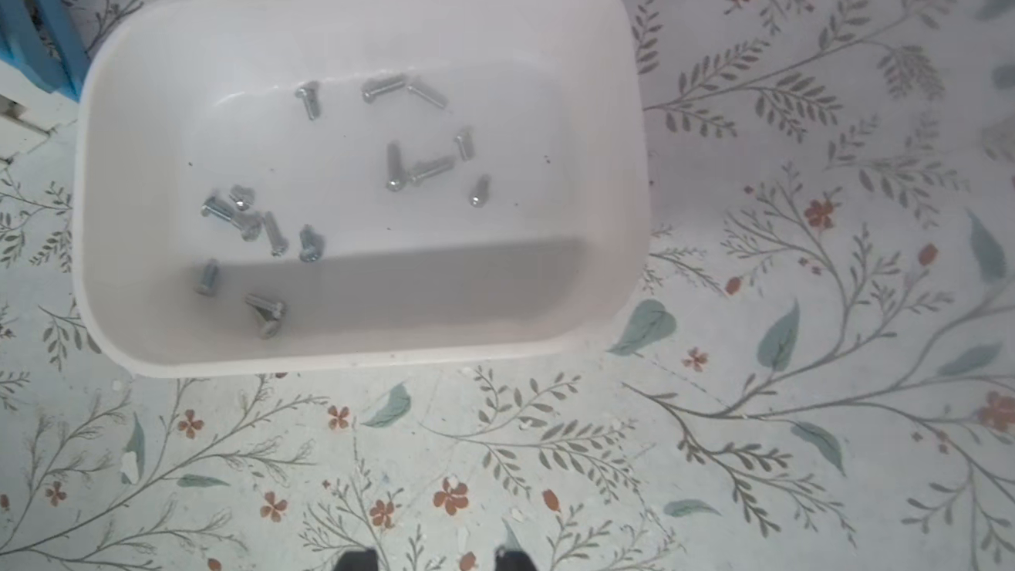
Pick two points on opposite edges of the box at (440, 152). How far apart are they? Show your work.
Real size ≈ 24.6 cm
Endpoints: (75, 178), (645, 139)
Size in the image = √((645 - 75)² + (178 - 139)²) = 571 px
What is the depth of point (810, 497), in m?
0.234
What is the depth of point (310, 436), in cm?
27.3
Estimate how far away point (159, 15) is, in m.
0.240
